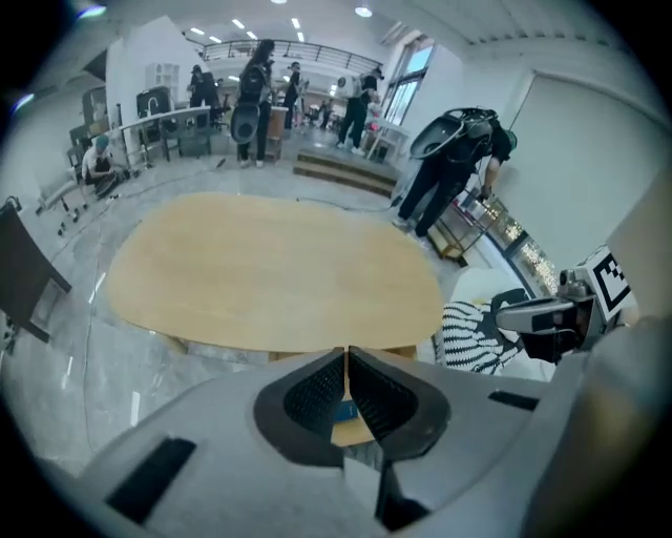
How much further away from here is the spot at (266, 153) than the spot at (232, 266)? (Unit: feet)

5.0ft

depth of the table at pixel (273, 274)
(Unit: feet)

1.1ft

Give me the depth of the spot at (461, 256). (Unit: feet)

5.0ft

Find the distance between the spot at (332, 197) and the camera. (Unit: feet)

5.5ft

what is distance of the spot at (309, 153) to the camera
(Unit: feet)

6.5ft

How far away does the spot at (227, 148) sit from the point where this was shot? (Unit: feet)

5.9ft

Please estimate how far the table at pixel (273, 274) lies from the spot at (309, 153). (Unit: feet)

7.8ft

